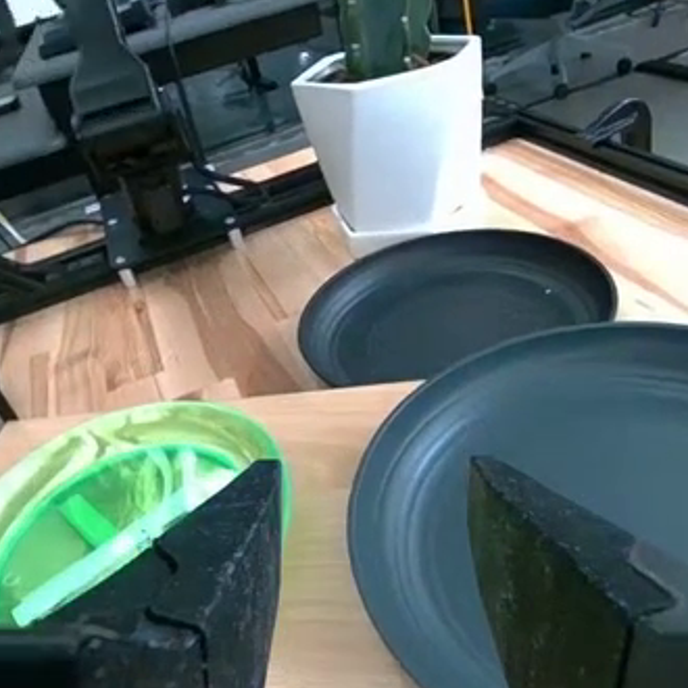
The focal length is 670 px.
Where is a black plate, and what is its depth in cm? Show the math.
Location: (463, 288)
Endpoints: (301, 346), (589, 254)
Apparent size = sqrt((589 - 301)**2 + (346 - 254)**2) = 302 px
Real size ~ 19.9 cm
Distance = focal length * real size / apparent size = 670 * 19.9 / 302 = 44.1 cm
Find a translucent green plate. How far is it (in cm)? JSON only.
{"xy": [205, 428], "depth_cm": 33.5}
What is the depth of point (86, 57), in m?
0.558
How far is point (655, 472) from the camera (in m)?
0.263
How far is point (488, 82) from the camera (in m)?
3.358
